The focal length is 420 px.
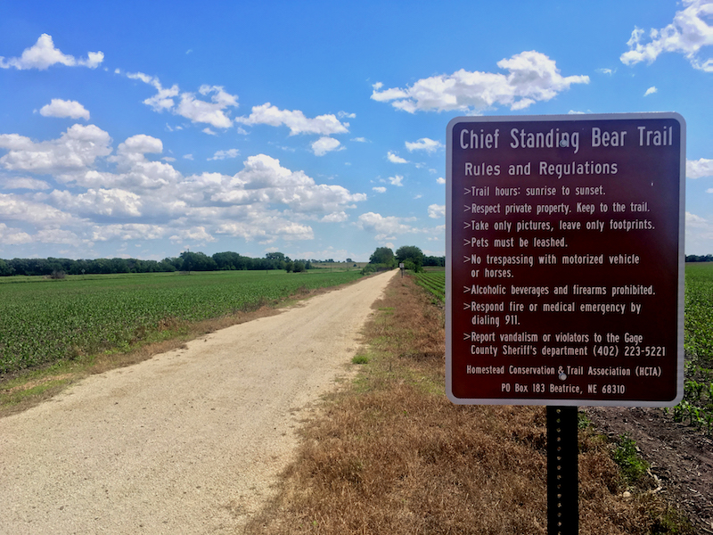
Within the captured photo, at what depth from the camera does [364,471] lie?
4.70m

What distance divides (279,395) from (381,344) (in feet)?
18.3

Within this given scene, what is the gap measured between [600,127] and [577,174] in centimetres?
32

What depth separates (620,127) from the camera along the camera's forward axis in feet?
8.51

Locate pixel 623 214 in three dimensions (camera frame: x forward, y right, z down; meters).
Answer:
(2.57, 1.63, -0.32)

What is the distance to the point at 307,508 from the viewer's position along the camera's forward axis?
4.26 m

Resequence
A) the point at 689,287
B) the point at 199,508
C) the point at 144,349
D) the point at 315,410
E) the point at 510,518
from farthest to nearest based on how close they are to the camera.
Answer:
the point at 689,287 → the point at 144,349 → the point at 315,410 → the point at 199,508 → the point at 510,518

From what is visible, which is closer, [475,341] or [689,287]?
[475,341]

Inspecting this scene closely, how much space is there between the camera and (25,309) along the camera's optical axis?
1102 inches

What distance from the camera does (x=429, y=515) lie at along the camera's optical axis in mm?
3957

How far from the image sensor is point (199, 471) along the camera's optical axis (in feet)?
17.8

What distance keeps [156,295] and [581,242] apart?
40.4m

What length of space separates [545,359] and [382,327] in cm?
1446

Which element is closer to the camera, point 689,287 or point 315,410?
point 315,410

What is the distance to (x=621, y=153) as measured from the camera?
8.50 ft

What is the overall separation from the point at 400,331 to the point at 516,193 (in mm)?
13162

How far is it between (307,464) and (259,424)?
6.93 ft

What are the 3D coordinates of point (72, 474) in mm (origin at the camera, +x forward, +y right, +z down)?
(5414, -3648, 2663)

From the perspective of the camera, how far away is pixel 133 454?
19.6 ft

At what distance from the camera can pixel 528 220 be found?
2.64m

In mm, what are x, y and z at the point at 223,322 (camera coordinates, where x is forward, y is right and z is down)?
(19250, -6089, 2505)

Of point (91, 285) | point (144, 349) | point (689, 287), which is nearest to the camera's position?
point (144, 349)

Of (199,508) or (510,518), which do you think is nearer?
(510,518)
